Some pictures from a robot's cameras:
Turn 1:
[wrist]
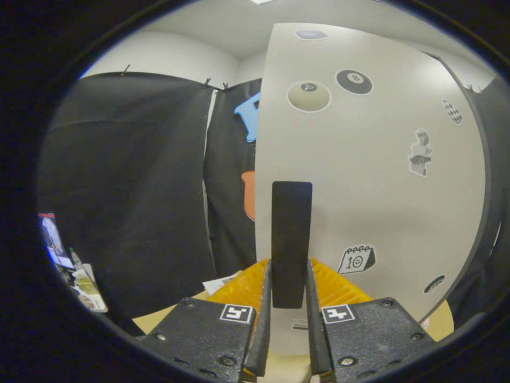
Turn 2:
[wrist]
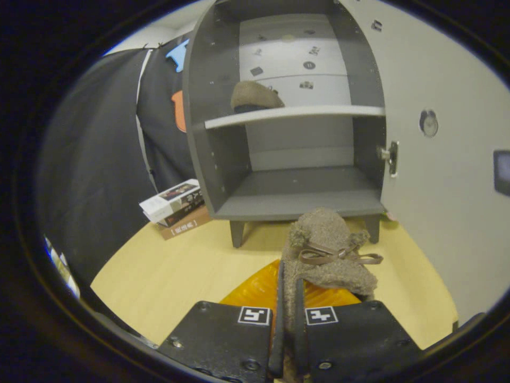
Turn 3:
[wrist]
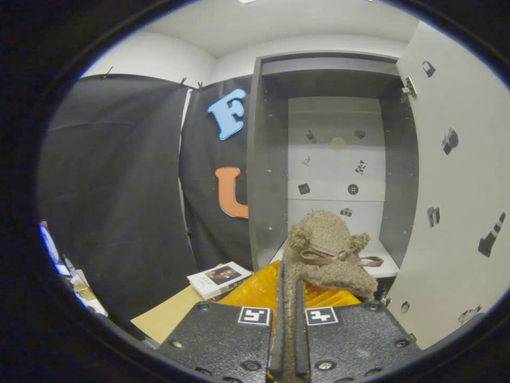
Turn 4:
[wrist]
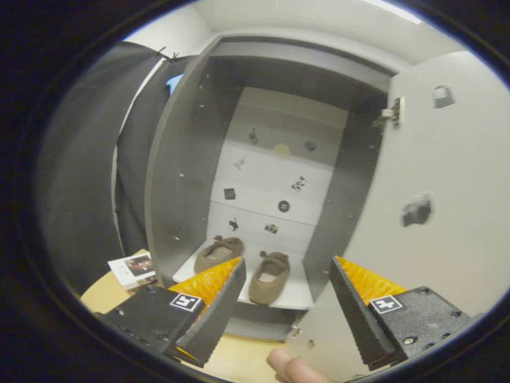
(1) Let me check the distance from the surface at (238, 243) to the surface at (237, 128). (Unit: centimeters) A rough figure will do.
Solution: distance from the surface at (238, 243) to the surface at (237, 128) is roughly 39 cm
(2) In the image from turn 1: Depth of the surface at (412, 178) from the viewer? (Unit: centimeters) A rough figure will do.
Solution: Along the camera's viewing axis, the surface at (412, 178) is 13 cm out.
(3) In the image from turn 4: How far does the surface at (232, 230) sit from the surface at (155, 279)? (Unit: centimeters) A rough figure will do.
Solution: The surface at (155, 279) and the surface at (232, 230) sit about 39 cm from each other.
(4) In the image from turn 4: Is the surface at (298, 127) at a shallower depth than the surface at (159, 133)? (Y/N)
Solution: N
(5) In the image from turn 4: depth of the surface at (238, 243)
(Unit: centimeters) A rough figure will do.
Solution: The photo places the surface at (238, 243) at a depth of 49 cm.
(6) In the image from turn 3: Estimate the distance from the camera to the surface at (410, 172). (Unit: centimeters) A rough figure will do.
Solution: The surface at (410, 172) lies at roughly 28 cm from the camera.
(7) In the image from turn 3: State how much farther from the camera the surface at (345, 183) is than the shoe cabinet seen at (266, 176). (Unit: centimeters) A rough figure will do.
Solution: Along the depth axis, the surface at (345, 183) lies beyond the shoe cabinet seen at (266, 176) by 10 cm.
